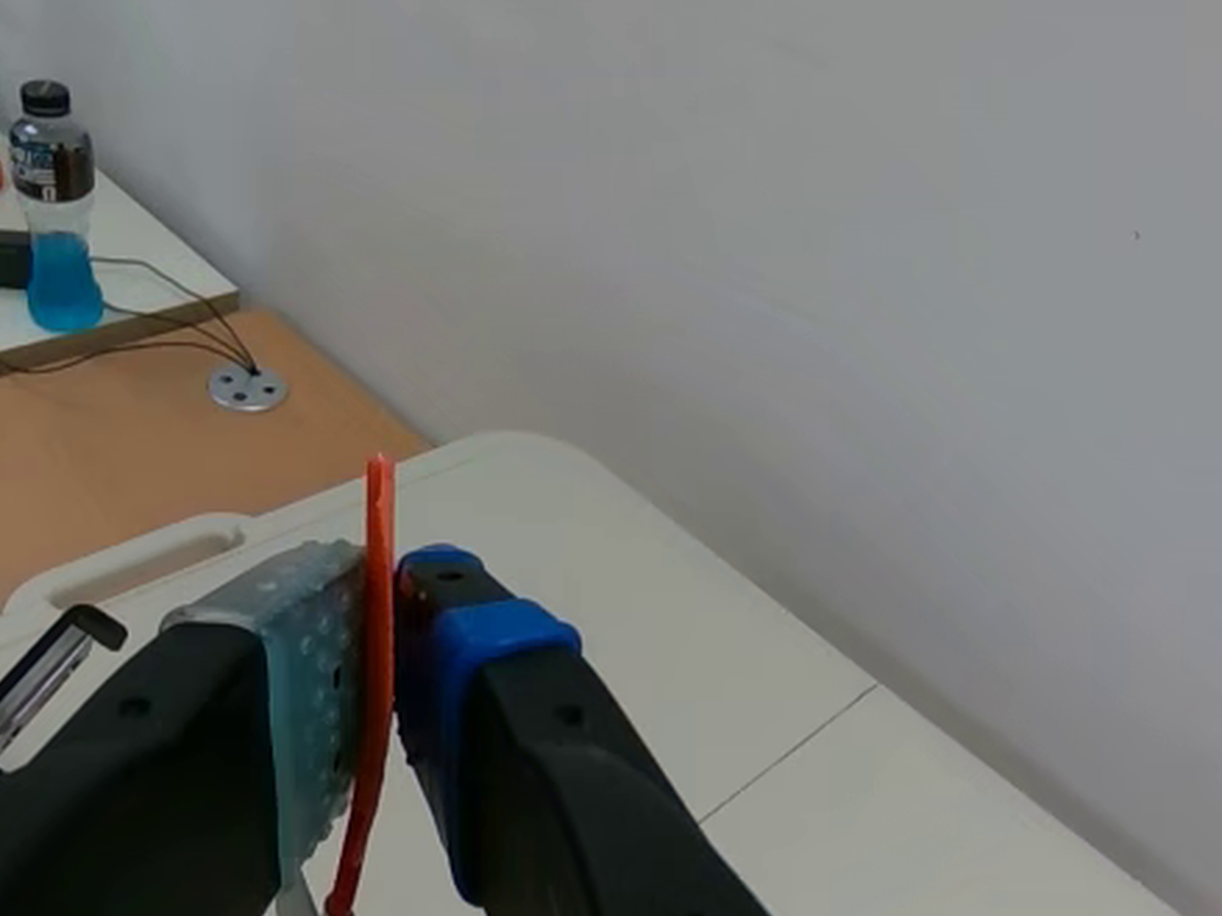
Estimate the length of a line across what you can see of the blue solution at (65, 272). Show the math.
Physical span ≈ 9.0 cm
Endpoints: (65, 232), (65, 329)
Span in pixels = 329 - 232 = 97 px
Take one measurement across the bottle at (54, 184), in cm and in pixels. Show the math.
Physical span ≈ 22.1 cm
Endpoints: (45, 83), (67, 330)
Span in pixels = √((67 - 45)² + (330 - 83)²) = 248 px
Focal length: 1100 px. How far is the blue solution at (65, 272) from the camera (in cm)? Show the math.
Distance from the camera = focal length × physical span / span in pixels = 1100 × 9.0 / 97 = 102.1 cm
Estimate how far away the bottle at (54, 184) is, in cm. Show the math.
Distance from the camera = focal length × physical span / span in pixels = 1100 × 22.1 / 248 = 98.0 cm
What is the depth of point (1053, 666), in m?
0.64
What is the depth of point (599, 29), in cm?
70.6
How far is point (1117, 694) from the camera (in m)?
0.62
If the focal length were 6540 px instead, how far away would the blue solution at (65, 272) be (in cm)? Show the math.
Distance from the camera = focal length × physical span / span in pixels = 6540 × 9.0 / 97 = 606.8 cm
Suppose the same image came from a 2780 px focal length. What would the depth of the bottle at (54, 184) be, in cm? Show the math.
Distance from the camera = focal length × physical span / span in pixels = 2780 × 22.1 / 248 = 247.7 cm
